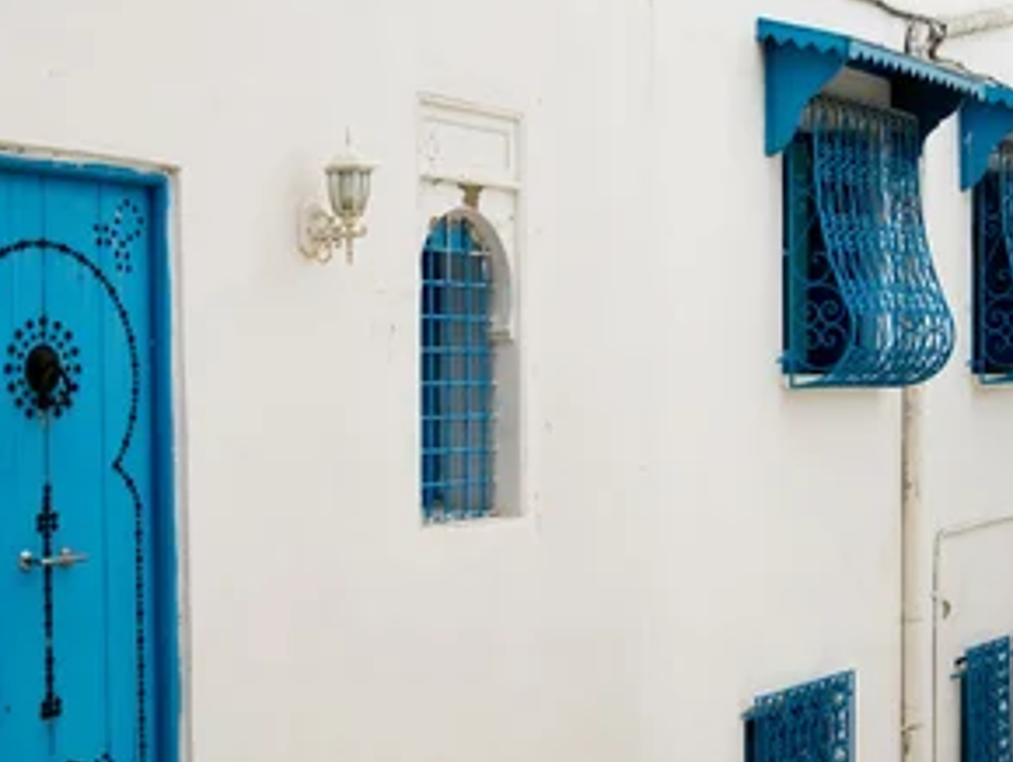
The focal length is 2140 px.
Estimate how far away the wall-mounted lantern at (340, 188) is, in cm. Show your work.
Edge pixels: (354, 148), (310, 261)
Physical size ~ 34.8 cm
Apparent size = sqrt((354 - 310)**2 + (261 - 148)**2) = 121 px
Distance = focal length * physical size / apparent size = 2140 * 34.8 / 121 = 615.5 cm
